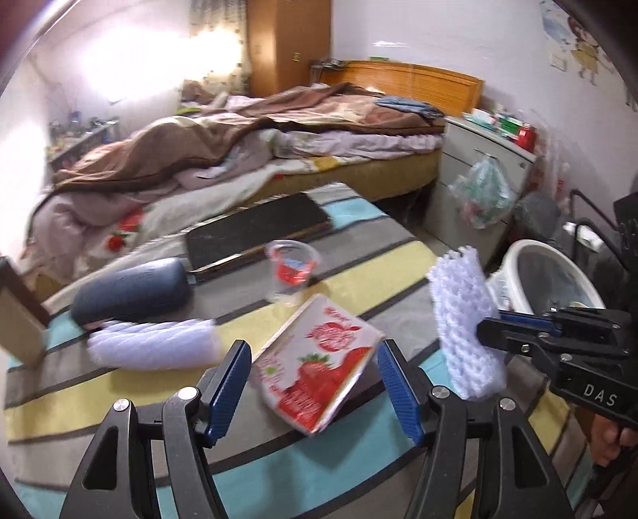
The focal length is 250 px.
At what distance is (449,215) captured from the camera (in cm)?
95.0

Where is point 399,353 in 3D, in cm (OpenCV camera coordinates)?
(3.7, 3.2, 10.1)

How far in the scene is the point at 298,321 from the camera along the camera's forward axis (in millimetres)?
144

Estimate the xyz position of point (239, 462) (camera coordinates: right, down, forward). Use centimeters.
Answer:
(-4.7, 11.1, 11.3)

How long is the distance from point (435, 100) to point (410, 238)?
4.421 feet

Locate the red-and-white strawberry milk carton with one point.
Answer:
(315, 367)

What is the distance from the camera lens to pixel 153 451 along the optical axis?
0.107 metres

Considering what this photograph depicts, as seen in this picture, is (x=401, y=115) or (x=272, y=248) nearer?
(x=272, y=248)

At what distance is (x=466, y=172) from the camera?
0.781 metres

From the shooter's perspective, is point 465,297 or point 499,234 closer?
point 465,297

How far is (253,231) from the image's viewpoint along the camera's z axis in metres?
0.249

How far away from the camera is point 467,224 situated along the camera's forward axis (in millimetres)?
886

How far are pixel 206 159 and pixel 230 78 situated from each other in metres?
2.175

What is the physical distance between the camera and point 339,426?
133 mm

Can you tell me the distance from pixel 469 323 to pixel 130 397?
0.816ft

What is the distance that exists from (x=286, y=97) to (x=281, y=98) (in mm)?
39

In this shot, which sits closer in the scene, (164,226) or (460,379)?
(460,379)

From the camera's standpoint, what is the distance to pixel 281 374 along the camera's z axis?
0.405ft
